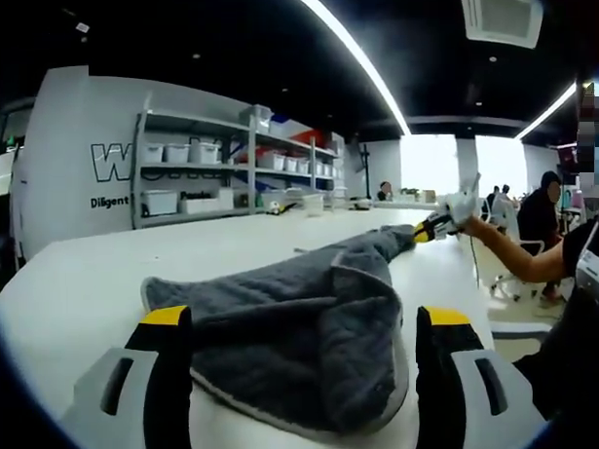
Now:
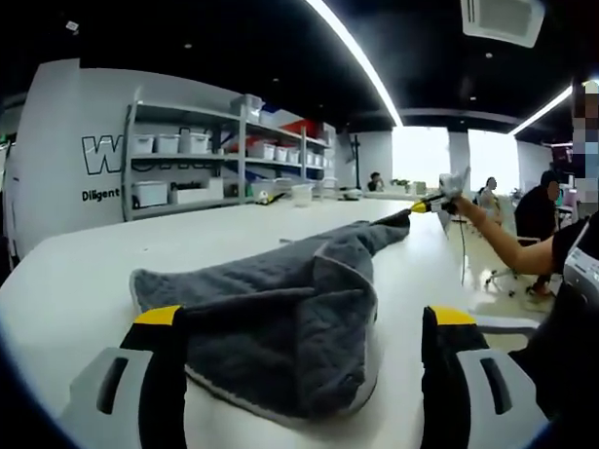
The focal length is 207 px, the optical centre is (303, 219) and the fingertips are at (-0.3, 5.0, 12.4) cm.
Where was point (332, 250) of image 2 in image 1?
[349, 259]
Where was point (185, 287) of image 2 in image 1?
[199, 296]
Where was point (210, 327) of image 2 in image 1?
[228, 339]
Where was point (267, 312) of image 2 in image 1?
[288, 323]
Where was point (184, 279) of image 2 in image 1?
[198, 288]
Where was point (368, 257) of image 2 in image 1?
[385, 266]
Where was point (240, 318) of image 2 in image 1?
[260, 329]
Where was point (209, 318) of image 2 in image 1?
[227, 329]
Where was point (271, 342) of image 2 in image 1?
[293, 354]
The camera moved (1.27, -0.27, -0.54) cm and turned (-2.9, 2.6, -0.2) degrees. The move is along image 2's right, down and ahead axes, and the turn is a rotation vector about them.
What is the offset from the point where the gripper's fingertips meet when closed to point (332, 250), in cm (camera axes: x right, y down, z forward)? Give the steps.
Match in image 1: (349, 259)
Lens distortion: small
With the camera's turn undone = (349, 259) rotated by (2.9, -2.6, 0.2) degrees = (339, 248)
Disparity in x = 339 - 332 = 7 px, too small to triangulate
Estimated depth ~ 31.6 cm
Right of the camera ~ 4.6 cm
Down from the camera ~ 4.9 cm
From the fingertips = (right, down, depth) - fingertips = (4.6, 4.9, 31.6) - (-0.3, 5.0, 12.4) = (4.9, -0.1, 19.2) cm
Between the fingers? no
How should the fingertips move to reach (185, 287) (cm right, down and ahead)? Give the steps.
Match in image 1: (199, 296)
Lens distortion: too large to triangulate
Estimated depth ~ 22.2 cm
Right of the camera ~ -15.0 cm
Down from the camera ~ 8.6 cm
From the fingertips = (right, down, depth) - fingertips = (-15.0, 8.6, 22.2) - (-0.3, 5.0, 12.4) = (-14.7, 3.6, 9.8) cm
Between the fingers? no
